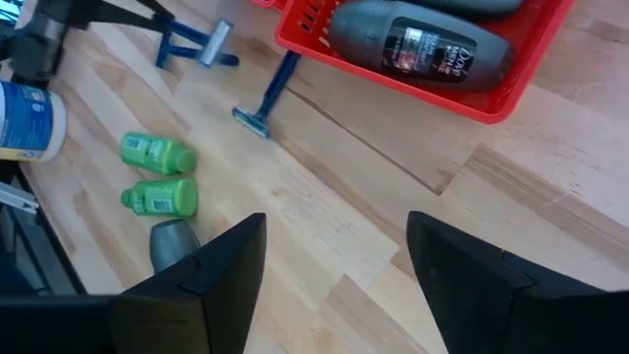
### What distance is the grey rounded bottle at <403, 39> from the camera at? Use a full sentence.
The grey rounded bottle at <403, 39> sits 19 centimeters from the camera.

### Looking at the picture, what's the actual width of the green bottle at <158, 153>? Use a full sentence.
The physical width of the green bottle at <158, 153> comes out to 3 centimeters.

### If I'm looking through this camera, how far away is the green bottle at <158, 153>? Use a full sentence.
The distance from the camera to the green bottle at <158, 153> is 32 centimeters.

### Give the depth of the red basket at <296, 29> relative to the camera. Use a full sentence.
Along the camera's viewing axis, the red basket at <296, 29> is 22 centimeters out.

